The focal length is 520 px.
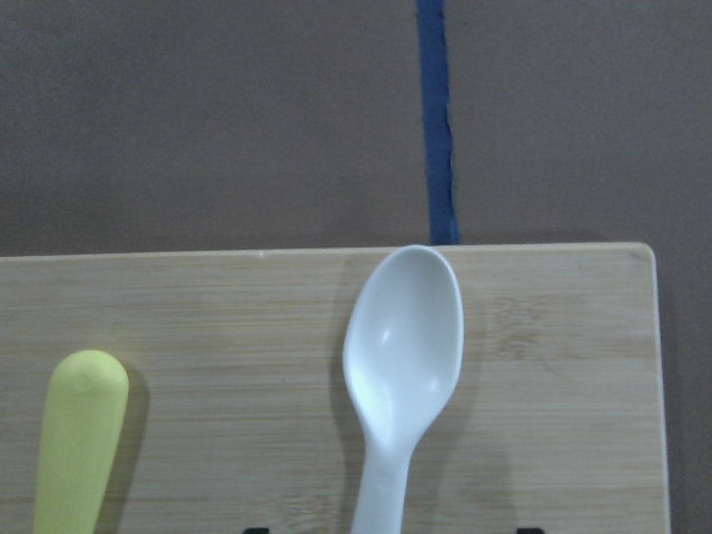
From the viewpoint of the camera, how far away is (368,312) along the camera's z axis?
15.4 centimetres

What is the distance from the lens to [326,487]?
157 mm

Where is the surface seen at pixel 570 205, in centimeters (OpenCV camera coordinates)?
(7.2, -2.2, 17.5)

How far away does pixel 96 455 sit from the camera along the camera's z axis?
15.2 cm

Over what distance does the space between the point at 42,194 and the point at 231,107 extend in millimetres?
72

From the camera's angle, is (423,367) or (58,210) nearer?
(423,367)

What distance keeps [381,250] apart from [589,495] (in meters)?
0.096

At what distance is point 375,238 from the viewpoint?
6.94 inches

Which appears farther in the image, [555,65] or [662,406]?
[555,65]

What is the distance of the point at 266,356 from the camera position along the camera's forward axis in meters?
0.160

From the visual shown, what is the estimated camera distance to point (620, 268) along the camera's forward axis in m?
0.159

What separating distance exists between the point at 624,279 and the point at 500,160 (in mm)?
55

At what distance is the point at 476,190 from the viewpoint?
0.579ft

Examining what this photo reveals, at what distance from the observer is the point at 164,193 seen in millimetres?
179

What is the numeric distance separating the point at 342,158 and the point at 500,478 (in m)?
0.114

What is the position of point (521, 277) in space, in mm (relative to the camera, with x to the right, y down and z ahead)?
(51, 2, 160)

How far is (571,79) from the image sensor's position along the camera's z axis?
0.587 ft

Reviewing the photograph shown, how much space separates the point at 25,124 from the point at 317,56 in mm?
106

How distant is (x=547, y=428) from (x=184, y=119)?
0.157 meters

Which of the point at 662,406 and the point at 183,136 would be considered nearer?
the point at 662,406

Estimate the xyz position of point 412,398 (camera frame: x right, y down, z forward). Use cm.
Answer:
(1.6, 3.7, 15.0)
